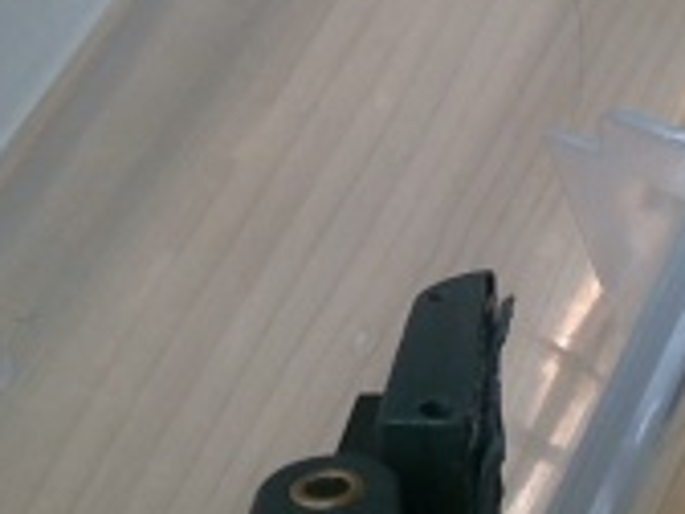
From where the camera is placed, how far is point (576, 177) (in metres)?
0.182

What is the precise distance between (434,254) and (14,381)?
4.03 inches

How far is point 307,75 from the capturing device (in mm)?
218

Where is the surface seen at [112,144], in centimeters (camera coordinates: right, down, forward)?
(-5.5, -2.7, 23.3)

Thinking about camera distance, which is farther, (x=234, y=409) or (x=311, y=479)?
(x=234, y=409)

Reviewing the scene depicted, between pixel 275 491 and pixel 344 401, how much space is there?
11.3 centimetres

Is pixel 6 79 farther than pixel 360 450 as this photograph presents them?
Yes

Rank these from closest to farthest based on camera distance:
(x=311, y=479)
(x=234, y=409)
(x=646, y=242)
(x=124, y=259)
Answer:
(x=311, y=479)
(x=646, y=242)
(x=234, y=409)
(x=124, y=259)

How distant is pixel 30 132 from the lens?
24.4cm

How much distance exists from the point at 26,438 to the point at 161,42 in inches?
4.01

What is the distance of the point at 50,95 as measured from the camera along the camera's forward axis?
246 mm

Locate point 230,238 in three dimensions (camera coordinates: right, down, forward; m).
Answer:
(-0.024, -0.004, 0.210)

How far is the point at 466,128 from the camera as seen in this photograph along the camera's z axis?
0.646 feet

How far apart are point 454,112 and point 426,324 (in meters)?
0.115

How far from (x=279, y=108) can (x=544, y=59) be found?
64mm

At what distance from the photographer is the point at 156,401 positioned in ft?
0.664

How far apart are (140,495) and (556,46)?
0.436ft

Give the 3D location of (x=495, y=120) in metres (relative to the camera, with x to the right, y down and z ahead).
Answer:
(0.034, -0.030, 0.195)

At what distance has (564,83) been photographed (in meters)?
0.192

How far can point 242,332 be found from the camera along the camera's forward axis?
7.89 inches

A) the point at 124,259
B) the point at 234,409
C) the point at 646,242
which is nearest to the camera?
the point at 646,242

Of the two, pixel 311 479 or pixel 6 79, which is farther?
pixel 6 79

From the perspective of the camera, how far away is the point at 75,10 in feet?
0.835
